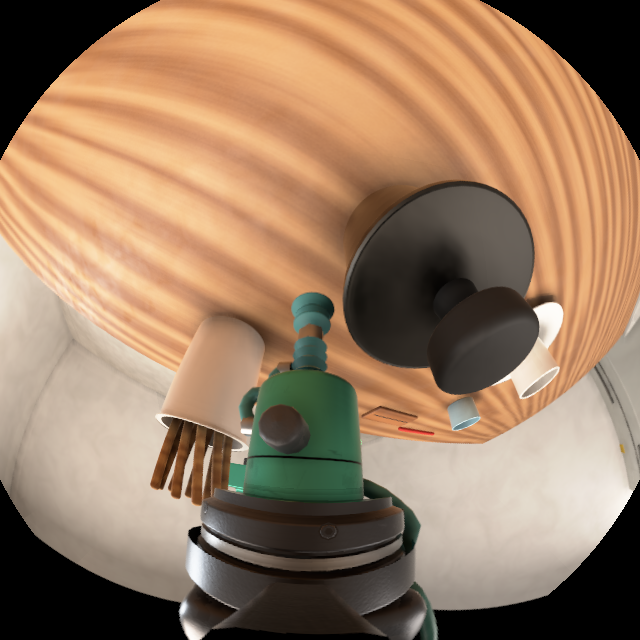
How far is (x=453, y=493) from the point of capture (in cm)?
146.9

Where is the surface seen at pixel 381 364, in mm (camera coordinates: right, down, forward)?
(81, 59, 273)

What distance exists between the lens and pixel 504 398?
40.8 cm

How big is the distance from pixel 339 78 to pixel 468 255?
14.1 cm

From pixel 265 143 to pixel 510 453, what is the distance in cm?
262.7

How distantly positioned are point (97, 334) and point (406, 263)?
2744 mm

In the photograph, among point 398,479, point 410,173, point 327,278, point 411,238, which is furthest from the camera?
point 398,479

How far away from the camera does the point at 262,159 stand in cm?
11.9

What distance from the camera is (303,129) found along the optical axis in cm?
10.5

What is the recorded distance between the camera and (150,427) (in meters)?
1.774

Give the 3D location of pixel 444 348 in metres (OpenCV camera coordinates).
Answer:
(0.040, 0.009, 0.060)

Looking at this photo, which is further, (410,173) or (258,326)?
(258,326)

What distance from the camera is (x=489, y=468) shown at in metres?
1.321

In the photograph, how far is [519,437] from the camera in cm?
122.5

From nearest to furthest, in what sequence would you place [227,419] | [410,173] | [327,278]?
[410,173]
[227,419]
[327,278]

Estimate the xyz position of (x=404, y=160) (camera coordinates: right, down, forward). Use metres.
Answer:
(0.061, -0.114, 0.116)

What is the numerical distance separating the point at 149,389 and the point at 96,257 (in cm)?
283.9

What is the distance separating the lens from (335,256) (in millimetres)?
173

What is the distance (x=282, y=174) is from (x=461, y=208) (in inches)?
4.78

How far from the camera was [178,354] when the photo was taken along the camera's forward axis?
0.270 m

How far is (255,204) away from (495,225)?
15.3 centimetres

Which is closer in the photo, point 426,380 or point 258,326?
point 258,326
